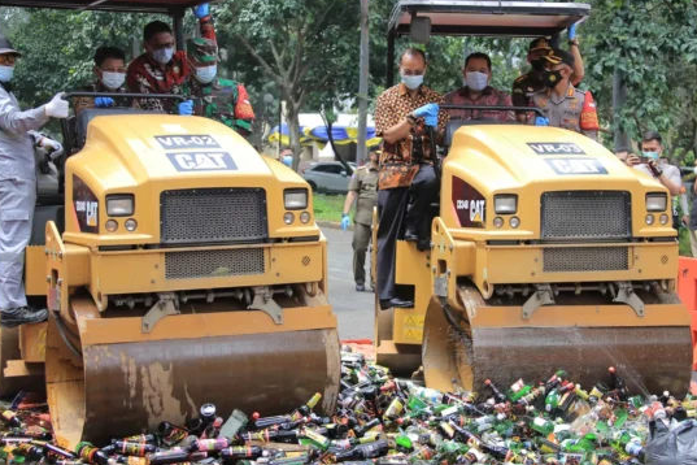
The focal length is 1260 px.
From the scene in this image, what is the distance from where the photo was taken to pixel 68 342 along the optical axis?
24.9 feet

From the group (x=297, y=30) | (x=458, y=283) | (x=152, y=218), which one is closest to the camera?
(x=152, y=218)

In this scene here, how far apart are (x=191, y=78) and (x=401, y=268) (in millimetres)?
2086

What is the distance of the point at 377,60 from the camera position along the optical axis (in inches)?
1180

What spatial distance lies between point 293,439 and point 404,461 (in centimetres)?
72

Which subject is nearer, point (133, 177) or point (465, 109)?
point (133, 177)

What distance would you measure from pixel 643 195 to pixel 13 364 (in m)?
4.39

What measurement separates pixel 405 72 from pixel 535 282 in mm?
2272

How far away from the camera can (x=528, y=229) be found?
781 cm

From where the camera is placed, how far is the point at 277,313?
7.33 meters

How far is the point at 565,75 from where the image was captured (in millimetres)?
9436

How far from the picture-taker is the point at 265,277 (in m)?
7.29

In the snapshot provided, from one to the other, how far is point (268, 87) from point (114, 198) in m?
33.3

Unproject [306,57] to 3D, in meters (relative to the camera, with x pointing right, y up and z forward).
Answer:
(-1.07, 4.48, 32.23)

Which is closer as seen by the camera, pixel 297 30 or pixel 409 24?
pixel 409 24

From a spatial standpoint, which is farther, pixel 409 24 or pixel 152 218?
pixel 409 24

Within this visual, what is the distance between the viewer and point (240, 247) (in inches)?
284

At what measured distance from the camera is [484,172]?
8148mm

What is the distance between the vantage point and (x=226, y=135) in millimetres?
7649

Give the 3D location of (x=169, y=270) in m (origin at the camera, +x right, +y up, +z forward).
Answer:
(-1.01, -0.22, 7.07)

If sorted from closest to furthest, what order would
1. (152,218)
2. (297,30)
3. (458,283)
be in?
(152,218), (458,283), (297,30)

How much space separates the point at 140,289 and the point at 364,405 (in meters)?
1.83

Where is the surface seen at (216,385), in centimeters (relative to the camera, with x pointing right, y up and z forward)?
(-75, -87, 713)
